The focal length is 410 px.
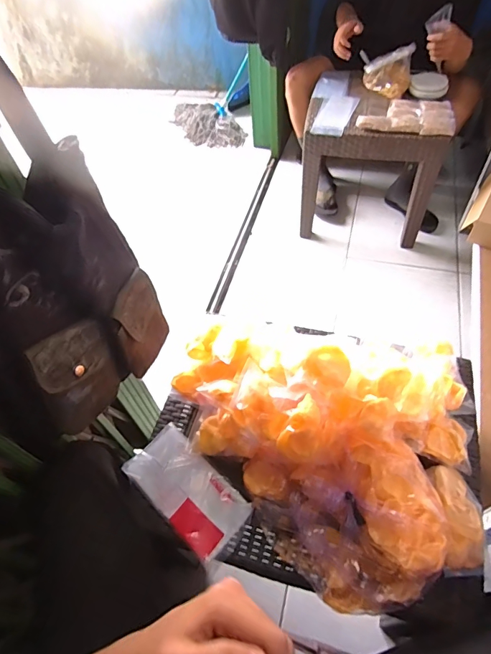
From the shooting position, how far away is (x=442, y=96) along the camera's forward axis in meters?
1.339

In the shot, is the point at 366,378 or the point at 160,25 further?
the point at 160,25

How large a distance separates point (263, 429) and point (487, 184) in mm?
1129

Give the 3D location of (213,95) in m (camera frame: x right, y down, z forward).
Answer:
(-0.183, -1.328, 2.336)

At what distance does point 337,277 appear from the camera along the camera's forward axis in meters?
1.515

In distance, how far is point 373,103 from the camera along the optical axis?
133.7 centimetres

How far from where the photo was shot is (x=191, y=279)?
1.538 m

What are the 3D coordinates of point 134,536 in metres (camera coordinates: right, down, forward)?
(-0.161, 0.305, 0.591)

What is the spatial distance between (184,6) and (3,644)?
2.519 m

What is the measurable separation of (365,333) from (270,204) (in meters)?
0.776

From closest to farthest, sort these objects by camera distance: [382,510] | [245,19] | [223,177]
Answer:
[382,510]
[245,19]
[223,177]

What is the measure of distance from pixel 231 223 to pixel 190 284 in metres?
0.385

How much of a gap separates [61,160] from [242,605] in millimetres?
500

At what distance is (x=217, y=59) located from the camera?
7.208 ft

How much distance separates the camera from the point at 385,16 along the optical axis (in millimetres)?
1563

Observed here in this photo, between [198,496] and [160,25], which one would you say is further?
[160,25]

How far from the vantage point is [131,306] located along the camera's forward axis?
2.090 ft

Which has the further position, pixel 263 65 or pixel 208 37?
pixel 208 37

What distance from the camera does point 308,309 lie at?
139.4 cm

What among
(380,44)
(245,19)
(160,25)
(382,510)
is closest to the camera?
(382,510)

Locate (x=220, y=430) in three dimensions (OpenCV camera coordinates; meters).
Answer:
(-0.041, 0.168, 0.660)

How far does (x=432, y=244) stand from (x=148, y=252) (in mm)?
1098

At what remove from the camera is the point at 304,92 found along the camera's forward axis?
1.498 metres
